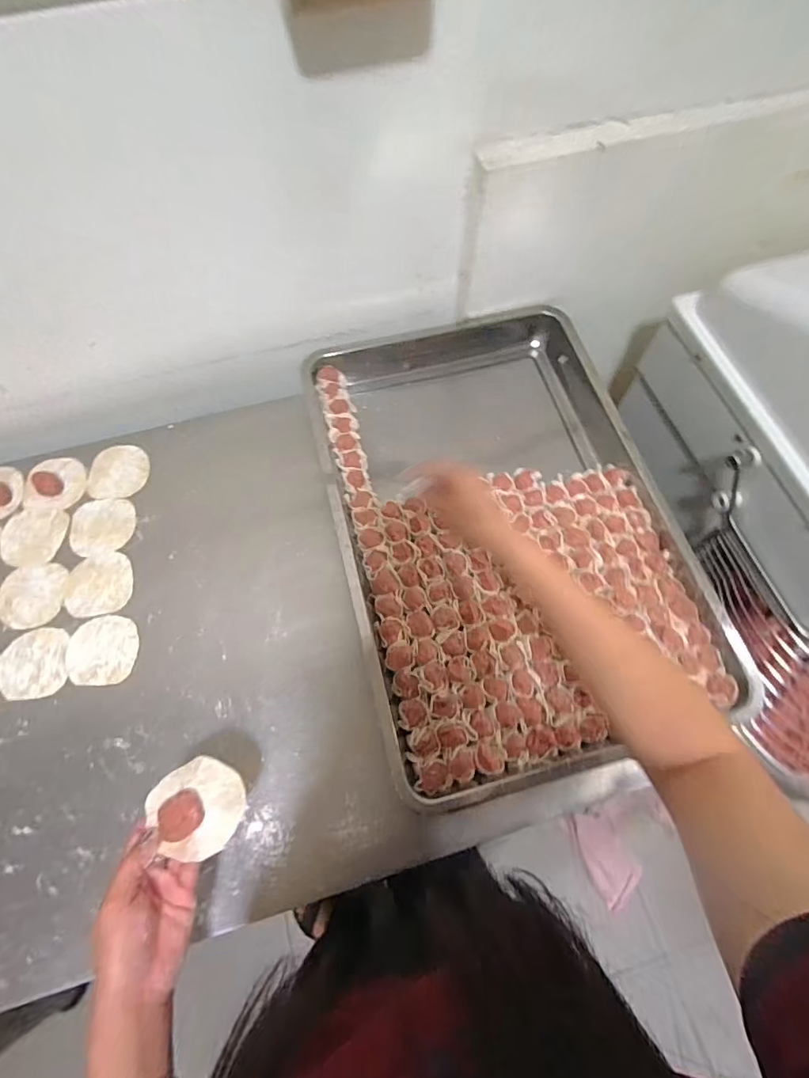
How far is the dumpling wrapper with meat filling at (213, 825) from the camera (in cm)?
41.7
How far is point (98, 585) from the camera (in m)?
0.597
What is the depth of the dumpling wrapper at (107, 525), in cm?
63.1
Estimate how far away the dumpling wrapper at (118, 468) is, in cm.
66.8
